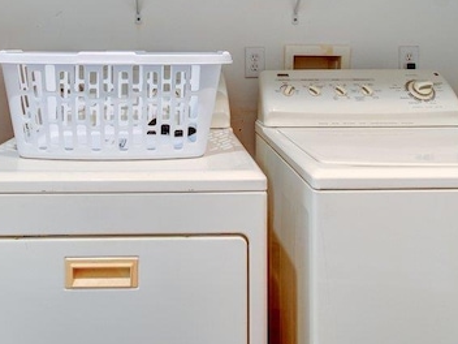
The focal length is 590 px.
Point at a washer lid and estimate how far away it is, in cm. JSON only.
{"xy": [426, 159], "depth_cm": 131.6}
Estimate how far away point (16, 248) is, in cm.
123.4
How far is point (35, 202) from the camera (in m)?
1.24
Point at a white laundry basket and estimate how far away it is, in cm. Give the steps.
Location: (109, 103)
Opposite edges: (8, 103), (214, 103)
Apparent span = 214 - 8 = 206 px
Real span: about 48.9 cm
Depth = focal length * real span / apparent span = 590 * 48.9 / 206 = 140.1 cm
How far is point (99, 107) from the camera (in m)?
1.39
